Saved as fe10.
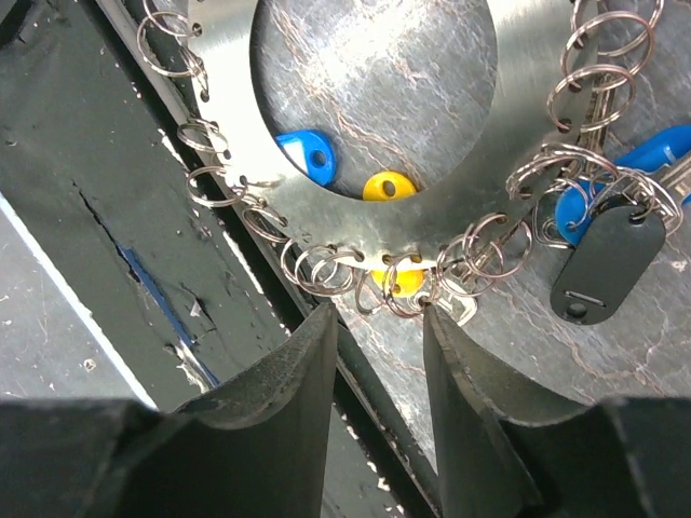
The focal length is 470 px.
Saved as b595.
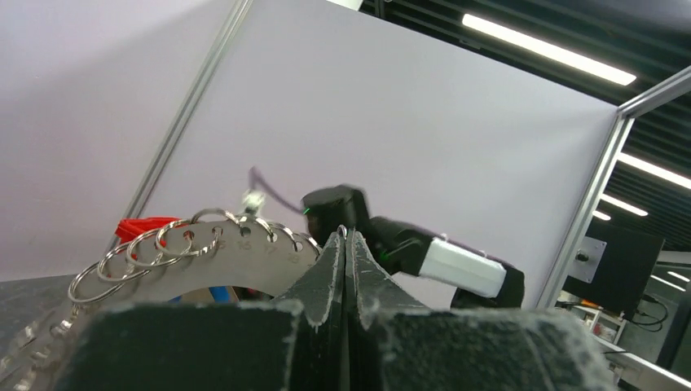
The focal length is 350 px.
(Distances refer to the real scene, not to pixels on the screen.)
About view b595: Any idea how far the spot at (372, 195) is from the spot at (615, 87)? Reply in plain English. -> The straight-line distance between the spot at (372, 195) and the spot at (615, 87) is 2473 mm.
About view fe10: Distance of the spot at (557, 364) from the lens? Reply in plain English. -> The depth at the spot at (557, 364) is 167 mm.
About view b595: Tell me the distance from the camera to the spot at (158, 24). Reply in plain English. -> The spot at (158, 24) sits 802 mm from the camera.
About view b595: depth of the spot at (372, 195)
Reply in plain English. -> The depth of the spot at (372, 195) is 881 mm.
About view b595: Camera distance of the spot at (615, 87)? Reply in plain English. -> The distance from the camera to the spot at (615, 87) is 2421 mm.
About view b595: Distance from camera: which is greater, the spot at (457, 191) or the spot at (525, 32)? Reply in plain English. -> Ranking the spot at (457, 191) and the spot at (525, 32) by depth, the farther comes out as the spot at (525, 32).
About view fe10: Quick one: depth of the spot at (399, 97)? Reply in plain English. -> By my estimate, the spot at (399, 97) is 155 mm from the camera.
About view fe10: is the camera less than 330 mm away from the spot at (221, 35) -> Yep.
